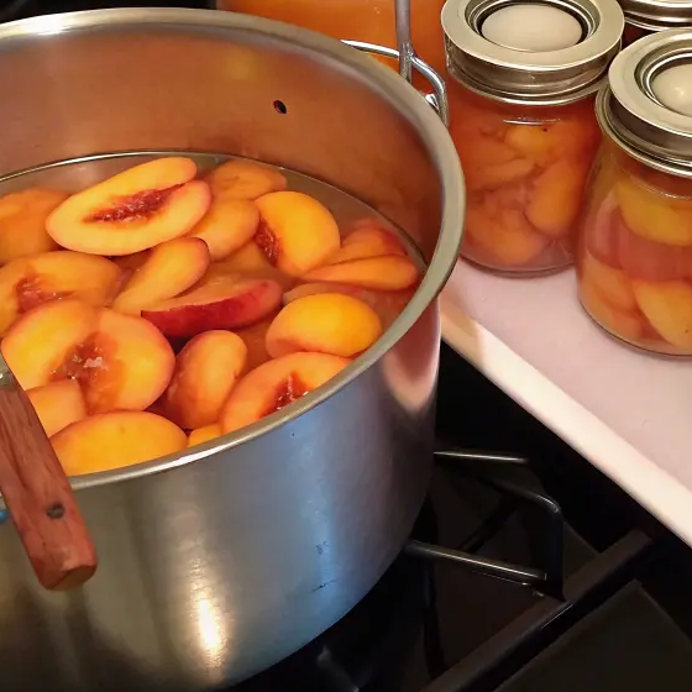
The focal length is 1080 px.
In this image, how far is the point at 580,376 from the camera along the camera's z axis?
1.83 ft

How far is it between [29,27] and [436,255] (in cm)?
28

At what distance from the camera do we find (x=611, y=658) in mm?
458

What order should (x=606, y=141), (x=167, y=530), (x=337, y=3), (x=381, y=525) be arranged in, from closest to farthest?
1. (x=167, y=530)
2. (x=381, y=525)
3. (x=606, y=141)
4. (x=337, y=3)

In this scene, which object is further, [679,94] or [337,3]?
[337,3]

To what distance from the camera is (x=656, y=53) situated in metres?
0.52

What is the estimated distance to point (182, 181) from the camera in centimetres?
60

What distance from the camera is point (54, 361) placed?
487mm

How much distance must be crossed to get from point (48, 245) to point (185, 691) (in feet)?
0.84

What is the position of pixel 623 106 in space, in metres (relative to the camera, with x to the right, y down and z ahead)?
(0.13, -0.11, 0.49)

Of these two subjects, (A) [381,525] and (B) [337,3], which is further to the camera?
(B) [337,3]

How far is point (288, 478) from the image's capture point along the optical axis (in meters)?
0.36

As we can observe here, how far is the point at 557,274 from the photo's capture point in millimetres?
613

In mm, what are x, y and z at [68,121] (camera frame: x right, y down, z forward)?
(-154, -125, 606)

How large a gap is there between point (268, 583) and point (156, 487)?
0.09 meters

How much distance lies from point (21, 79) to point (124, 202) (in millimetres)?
83

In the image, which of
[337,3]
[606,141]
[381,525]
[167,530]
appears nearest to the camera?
[167,530]

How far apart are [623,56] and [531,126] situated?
0.20 feet

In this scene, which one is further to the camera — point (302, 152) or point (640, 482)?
point (302, 152)

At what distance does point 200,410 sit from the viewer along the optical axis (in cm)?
48

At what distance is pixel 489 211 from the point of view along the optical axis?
0.59 metres

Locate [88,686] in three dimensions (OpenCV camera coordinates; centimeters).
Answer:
(-10, 13, 42)

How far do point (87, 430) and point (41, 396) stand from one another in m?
0.03
